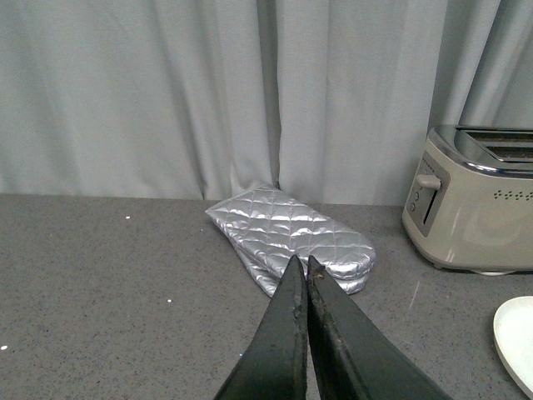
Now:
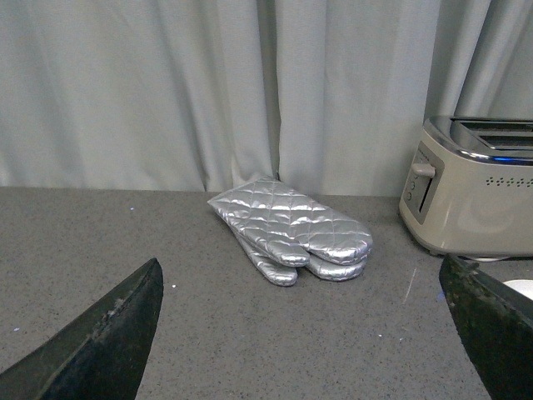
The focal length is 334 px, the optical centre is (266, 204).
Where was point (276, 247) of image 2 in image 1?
[275, 260]
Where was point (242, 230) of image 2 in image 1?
[241, 242]
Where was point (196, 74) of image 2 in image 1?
[194, 80]
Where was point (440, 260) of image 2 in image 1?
[445, 274]
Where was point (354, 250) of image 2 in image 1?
[356, 264]
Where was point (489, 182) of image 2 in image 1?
[497, 196]
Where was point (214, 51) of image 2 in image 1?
[213, 56]
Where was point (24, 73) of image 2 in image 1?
[17, 78]
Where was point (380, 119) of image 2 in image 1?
[383, 127]
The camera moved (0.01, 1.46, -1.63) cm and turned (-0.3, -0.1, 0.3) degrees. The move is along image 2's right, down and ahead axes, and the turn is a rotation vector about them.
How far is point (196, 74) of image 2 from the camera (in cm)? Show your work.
In image 1: (194, 80)
Lens distortion: small
Without the rotation = (194, 80) rotated by (0.3, 0.1, -0.3) degrees = (194, 78)
Parallax in y = 78 - 74 = 4 px, too small to triangulate
Depth ≈ 57.6 cm
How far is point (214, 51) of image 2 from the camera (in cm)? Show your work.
In image 1: (213, 56)
Lens distortion: small
Without the rotation = (213, 56) rotated by (0.3, 0.1, -0.3) degrees = (213, 54)
Parallax in y = 54 - 51 = 3 px, too small to triangulate
Depth ≈ 54.9 cm
